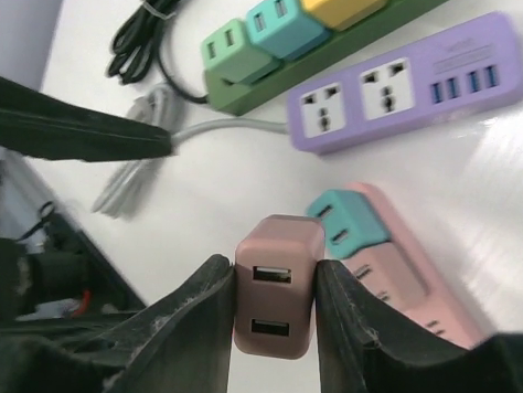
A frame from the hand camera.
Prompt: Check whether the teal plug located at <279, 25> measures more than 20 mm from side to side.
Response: Yes.

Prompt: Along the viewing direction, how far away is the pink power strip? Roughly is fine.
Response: 251 mm.

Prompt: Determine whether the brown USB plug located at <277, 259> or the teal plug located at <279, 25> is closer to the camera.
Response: The brown USB plug.

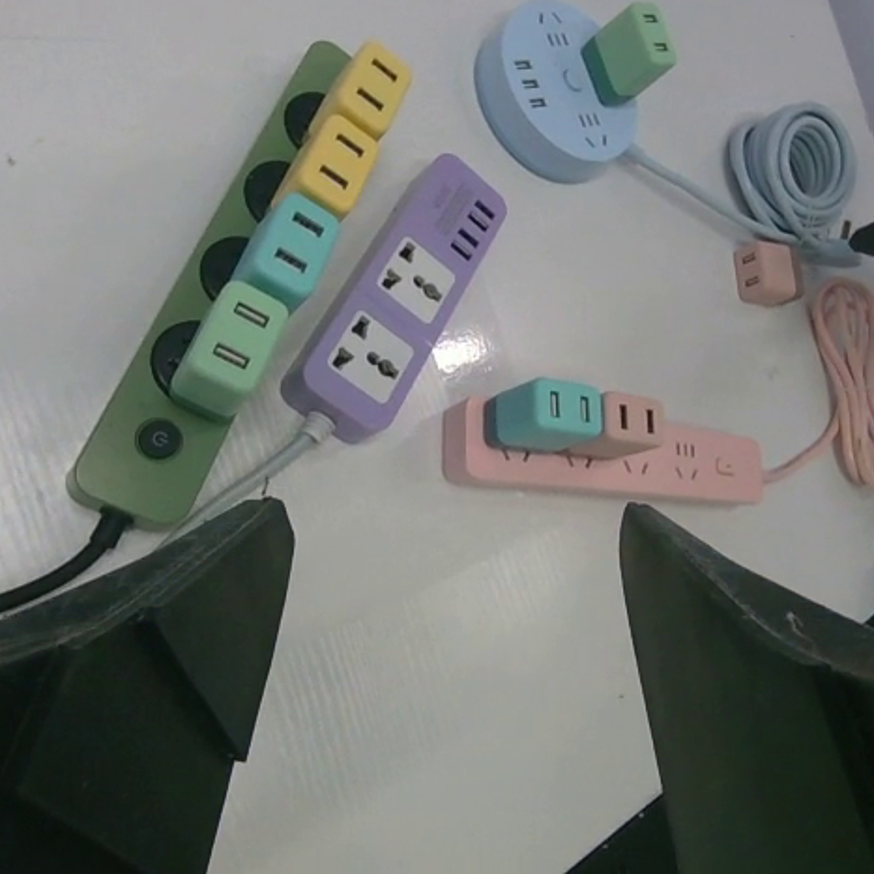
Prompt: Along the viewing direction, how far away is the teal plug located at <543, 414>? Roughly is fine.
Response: 334 mm.

